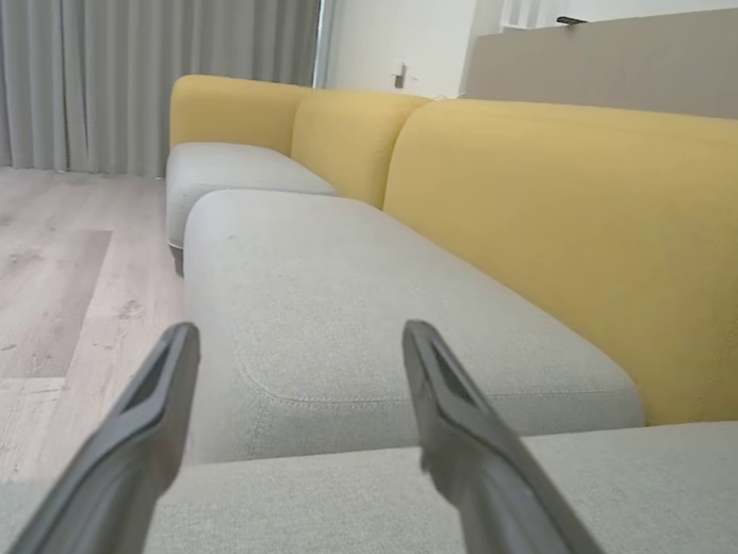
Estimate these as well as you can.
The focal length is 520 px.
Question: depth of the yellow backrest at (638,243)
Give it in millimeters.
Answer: approximately 816 millimeters

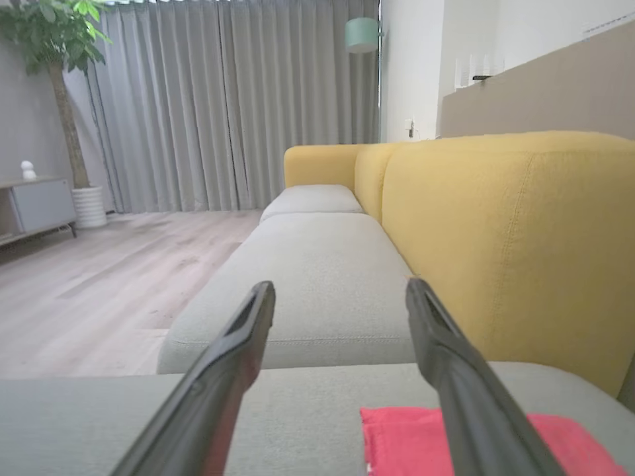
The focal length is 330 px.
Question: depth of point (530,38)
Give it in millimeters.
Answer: approximately 1290 millimeters

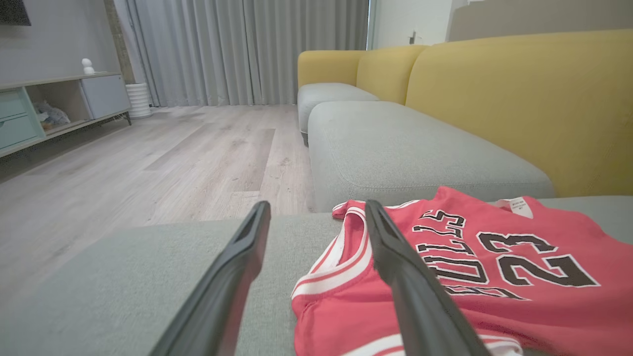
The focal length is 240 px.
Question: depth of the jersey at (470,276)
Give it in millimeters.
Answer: approximately 231 millimeters

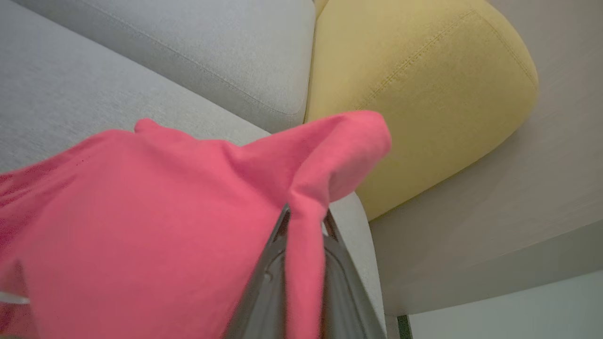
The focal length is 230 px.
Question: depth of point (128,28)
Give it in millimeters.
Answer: approximately 359 millimeters

